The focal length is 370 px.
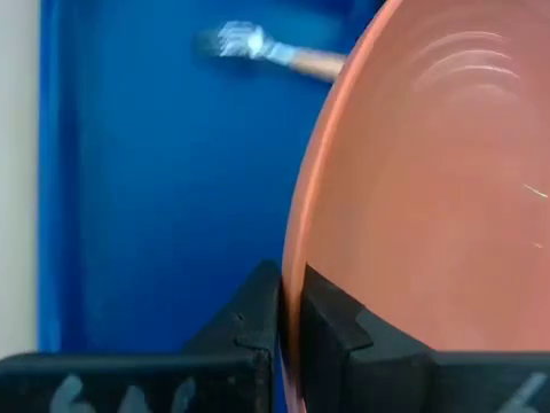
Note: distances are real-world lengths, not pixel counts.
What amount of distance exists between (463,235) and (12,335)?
0.670 feet

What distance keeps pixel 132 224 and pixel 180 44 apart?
14.5 cm

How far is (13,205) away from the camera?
0.603ft

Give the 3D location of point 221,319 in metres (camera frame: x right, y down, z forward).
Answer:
(-0.010, 0.021, 0.068)

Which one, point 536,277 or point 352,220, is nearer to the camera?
point 352,220

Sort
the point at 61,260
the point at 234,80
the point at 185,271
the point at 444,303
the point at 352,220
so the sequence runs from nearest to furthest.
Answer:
the point at 352,220 → the point at 444,303 → the point at 61,260 → the point at 185,271 → the point at 234,80

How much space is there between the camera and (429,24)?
11.9cm

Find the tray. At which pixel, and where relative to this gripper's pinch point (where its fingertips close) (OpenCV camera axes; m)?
(143, 172), offset (-0.082, -0.041, 0.111)

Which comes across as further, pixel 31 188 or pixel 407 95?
pixel 31 188

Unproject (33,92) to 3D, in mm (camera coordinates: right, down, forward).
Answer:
(-143, -68, 209)

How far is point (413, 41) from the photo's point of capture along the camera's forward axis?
0.12 m

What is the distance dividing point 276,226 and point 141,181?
0.308 feet

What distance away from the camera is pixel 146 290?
19.7cm

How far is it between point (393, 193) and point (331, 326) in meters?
0.08

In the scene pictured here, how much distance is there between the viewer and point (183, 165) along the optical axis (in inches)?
9.29

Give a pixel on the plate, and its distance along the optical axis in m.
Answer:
(452, 207), 0.143 m

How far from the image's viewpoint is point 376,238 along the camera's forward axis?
0.13 metres

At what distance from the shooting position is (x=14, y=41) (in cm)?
21.3

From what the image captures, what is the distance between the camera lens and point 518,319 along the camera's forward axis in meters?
0.16
